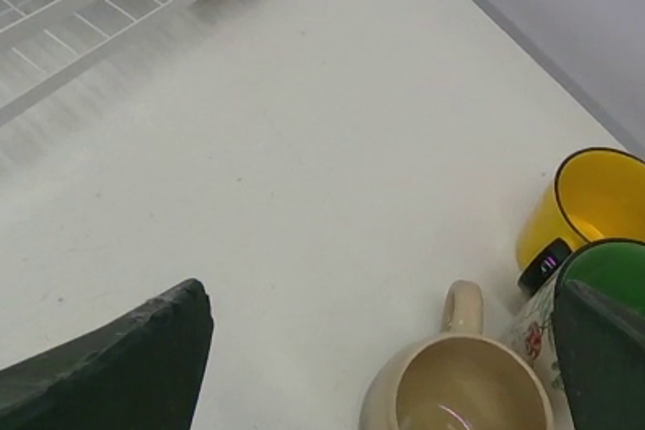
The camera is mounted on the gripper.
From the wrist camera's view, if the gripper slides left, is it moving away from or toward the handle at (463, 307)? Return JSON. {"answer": "away from"}
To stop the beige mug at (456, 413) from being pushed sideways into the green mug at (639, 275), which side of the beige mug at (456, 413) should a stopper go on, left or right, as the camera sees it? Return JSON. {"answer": "right"}
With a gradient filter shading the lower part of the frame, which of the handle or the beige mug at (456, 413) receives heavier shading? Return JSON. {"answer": "the beige mug"}
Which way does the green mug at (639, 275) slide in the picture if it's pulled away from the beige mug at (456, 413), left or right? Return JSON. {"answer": "right"}
